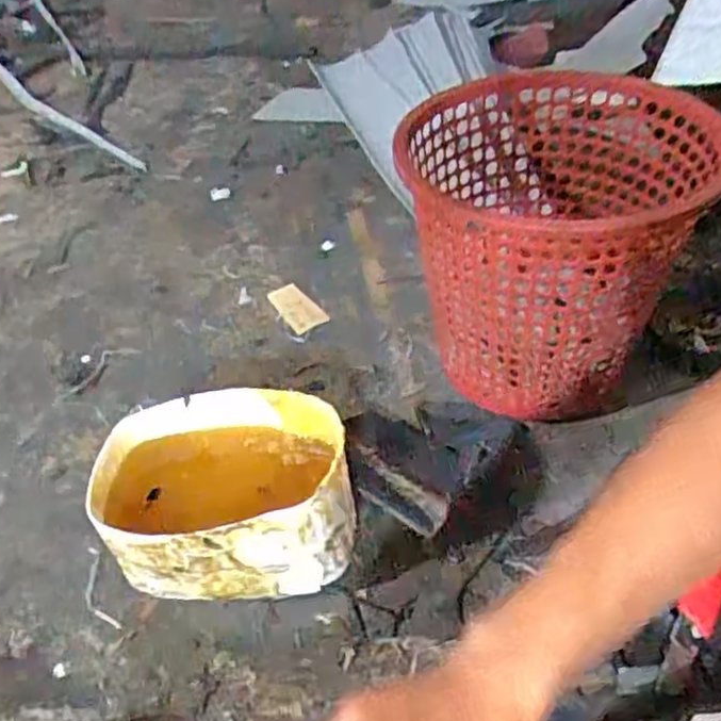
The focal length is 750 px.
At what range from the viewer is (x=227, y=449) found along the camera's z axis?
60.7 centimetres

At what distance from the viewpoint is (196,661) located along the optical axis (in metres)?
0.570

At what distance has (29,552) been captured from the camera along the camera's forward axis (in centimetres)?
65.0

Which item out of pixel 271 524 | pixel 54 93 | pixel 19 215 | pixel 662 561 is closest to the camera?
pixel 662 561

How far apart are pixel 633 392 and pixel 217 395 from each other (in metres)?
0.425

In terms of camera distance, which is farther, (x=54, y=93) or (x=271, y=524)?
(x=54, y=93)

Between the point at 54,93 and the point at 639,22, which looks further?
the point at 54,93

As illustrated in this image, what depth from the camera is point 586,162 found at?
28.38 inches

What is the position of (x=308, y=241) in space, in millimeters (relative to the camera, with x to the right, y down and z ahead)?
(-66, -148, 942)

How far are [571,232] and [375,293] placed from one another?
1.136 feet

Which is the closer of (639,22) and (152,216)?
(152,216)

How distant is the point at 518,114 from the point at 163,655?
565 millimetres

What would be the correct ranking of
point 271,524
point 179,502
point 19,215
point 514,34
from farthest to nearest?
1. point 514,34
2. point 19,215
3. point 179,502
4. point 271,524

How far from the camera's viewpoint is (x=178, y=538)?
0.506 metres

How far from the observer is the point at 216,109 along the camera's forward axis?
1.219 meters

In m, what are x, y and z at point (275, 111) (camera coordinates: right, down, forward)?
(-0.136, -0.394, 1.204)

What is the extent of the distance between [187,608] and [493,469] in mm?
289

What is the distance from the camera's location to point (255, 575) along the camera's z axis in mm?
553

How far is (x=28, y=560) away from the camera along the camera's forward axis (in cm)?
64.4

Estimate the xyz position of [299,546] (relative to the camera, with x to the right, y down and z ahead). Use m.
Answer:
(-0.045, 0.138, 0.543)

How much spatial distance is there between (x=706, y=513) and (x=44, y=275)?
828 millimetres

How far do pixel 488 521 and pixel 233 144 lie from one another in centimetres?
73.6

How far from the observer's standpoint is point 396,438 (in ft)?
2.306
